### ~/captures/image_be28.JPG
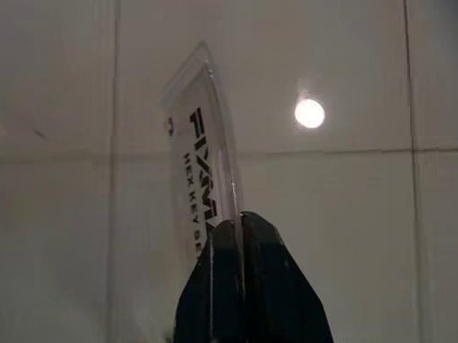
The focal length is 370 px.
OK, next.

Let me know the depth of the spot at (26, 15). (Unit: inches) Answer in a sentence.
Relative to the camera, the spot at (26, 15) sits at a depth of 33.3 in.

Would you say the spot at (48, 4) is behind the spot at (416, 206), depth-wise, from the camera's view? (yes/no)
yes

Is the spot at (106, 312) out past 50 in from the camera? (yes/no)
no

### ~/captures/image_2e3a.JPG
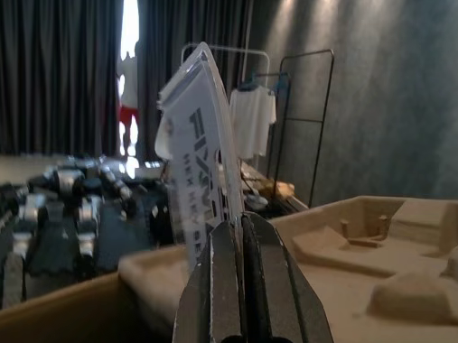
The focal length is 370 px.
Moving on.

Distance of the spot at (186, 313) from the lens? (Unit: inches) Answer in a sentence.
From the viewpoint of this photo, the spot at (186, 313) is 2.9 in away.

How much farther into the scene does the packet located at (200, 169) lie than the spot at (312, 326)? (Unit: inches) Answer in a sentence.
The distance from the camera to the packet located at (200, 169) exceeds that to the spot at (312, 326) by 2.8 in.

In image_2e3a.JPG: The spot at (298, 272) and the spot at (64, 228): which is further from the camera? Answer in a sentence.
Between the spot at (298, 272) and the spot at (64, 228), the greater distance from the camera belongs to the spot at (64, 228).

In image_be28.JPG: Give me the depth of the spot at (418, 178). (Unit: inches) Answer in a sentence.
The camera sees the spot at (418, 178) at a depth of 27.3 in.

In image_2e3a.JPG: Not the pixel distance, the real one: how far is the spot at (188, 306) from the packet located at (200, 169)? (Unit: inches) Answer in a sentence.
The distance of the spot at (188, 306) from the packet located at (200, 169) is about 2.7 in.

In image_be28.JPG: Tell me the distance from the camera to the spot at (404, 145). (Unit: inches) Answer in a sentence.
The camera is separated from the spot at (404, 145) by 28.0 in.

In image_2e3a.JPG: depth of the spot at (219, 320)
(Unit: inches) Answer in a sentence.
Relative to the camera, the spot at (219, 320) sits at a depth of 2.7 in.

